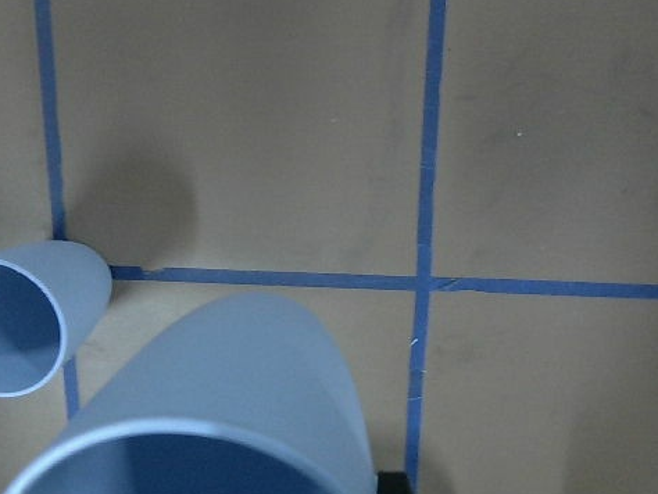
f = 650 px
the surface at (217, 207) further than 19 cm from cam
yes
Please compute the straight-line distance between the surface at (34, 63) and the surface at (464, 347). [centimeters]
33.4 cm
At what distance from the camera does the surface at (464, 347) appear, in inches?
17.2 in
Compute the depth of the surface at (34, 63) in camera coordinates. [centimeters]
41.1 cm
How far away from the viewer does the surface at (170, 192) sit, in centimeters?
42.4 cm
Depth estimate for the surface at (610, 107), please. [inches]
15.7 in
